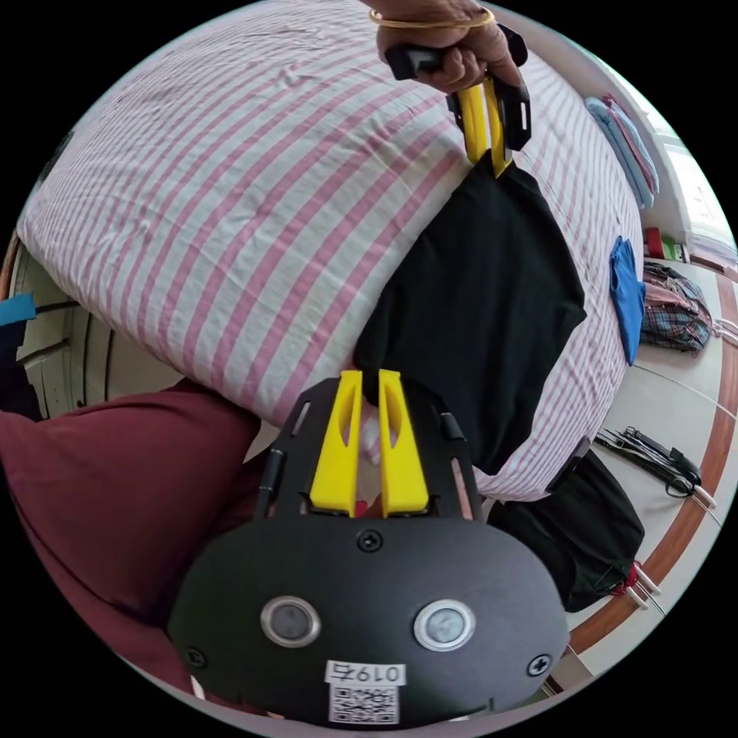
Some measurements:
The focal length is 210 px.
the surface at (450, 194) camera depth = 18 cm.
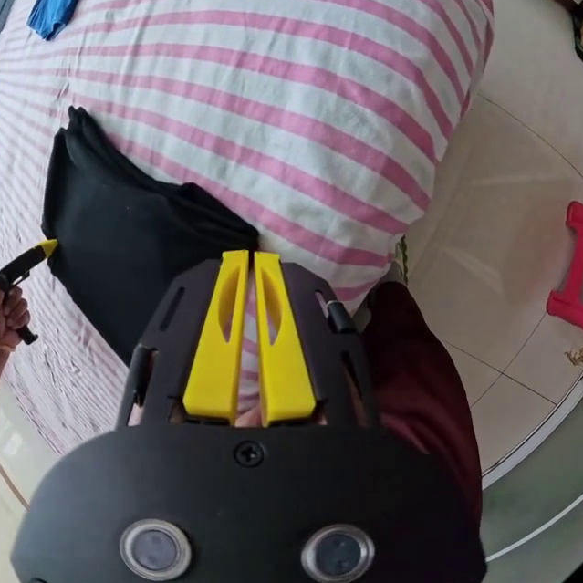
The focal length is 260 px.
the surface at (418, 78) camera depth = 13 cm.
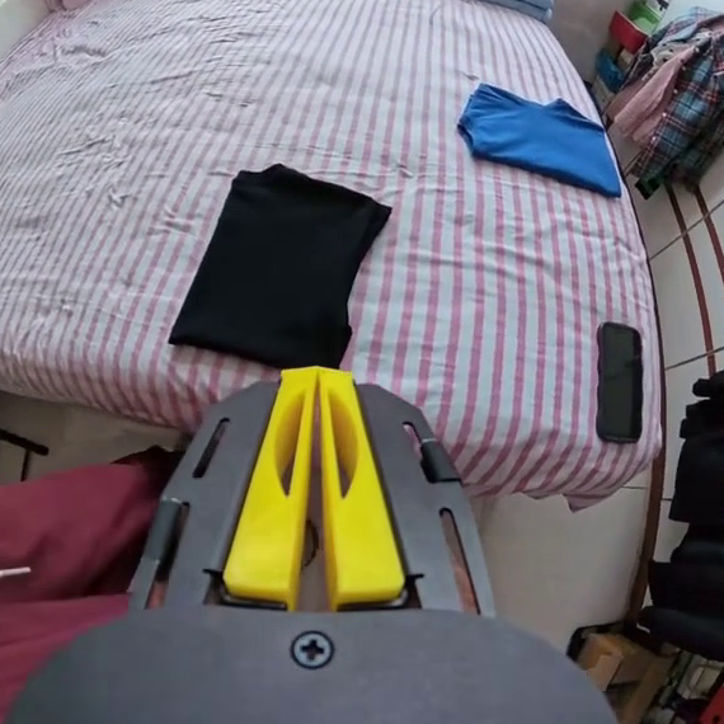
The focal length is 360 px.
the surface at (527, 367) camera depth = 51 cm.
